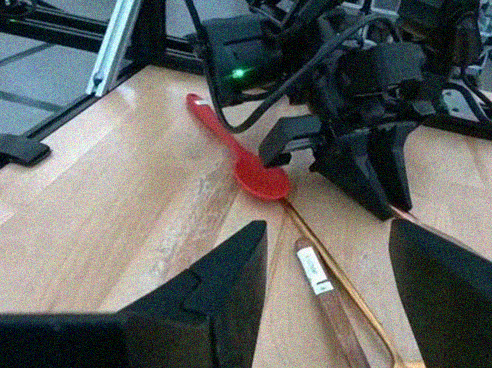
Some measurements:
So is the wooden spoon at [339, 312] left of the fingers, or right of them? right
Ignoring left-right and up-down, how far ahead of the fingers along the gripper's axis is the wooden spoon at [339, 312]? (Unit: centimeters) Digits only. 10.4
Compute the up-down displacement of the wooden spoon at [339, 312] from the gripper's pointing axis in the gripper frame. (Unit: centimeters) down 11.6
